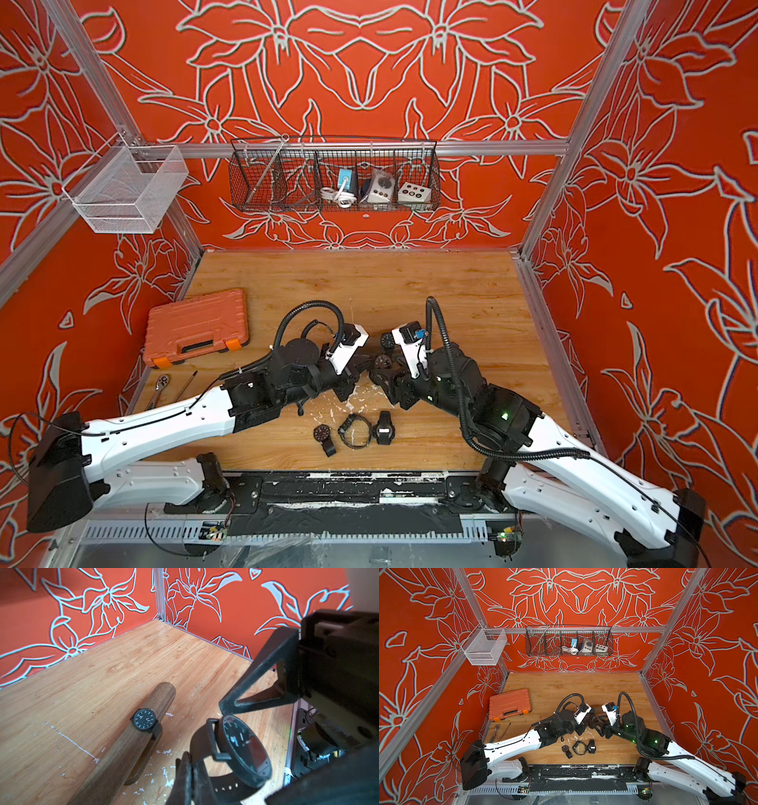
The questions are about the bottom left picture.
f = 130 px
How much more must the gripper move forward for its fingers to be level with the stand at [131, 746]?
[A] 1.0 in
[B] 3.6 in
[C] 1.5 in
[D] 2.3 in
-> [B] 3.6 in
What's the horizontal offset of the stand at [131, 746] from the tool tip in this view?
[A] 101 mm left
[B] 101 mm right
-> [A] 101 mm left
